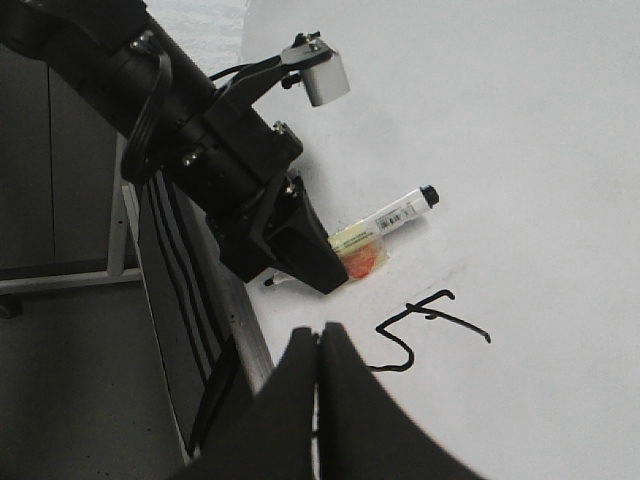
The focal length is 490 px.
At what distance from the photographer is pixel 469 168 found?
0.338 m

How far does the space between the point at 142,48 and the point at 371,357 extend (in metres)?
0.219

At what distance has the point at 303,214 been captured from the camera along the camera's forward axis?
0.303 meters

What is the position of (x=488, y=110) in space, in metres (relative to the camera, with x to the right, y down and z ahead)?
(0.117, -0.085, 0.351)

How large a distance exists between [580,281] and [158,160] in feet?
0.802

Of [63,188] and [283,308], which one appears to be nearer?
[283,308]

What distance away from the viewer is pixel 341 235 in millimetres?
345

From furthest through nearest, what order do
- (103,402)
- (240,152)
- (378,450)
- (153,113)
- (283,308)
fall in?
(103,402)
(283,308)
(240,152)
(153,113)
(378,450)

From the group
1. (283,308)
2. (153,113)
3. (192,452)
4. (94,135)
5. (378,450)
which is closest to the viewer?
(378,450)

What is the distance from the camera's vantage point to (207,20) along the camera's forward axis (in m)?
0.542

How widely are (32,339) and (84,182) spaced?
1.538ft

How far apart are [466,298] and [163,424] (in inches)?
37.05

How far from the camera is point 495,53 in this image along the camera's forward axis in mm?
369

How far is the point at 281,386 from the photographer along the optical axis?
0.084 meters

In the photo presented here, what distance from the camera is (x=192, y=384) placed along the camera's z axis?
0.612 meters

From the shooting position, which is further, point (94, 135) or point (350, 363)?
point (94, 135)

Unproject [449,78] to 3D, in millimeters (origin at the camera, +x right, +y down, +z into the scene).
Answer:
(97, -116, 379)

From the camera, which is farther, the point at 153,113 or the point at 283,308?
the point at 283,308

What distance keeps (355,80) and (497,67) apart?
0.384 ft

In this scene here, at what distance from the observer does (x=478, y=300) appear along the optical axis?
0.971 ft

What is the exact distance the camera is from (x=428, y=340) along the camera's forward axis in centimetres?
29.8

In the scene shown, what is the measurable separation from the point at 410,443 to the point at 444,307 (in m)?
0.244

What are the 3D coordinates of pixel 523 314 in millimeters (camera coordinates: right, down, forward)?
(114, 49, 282)
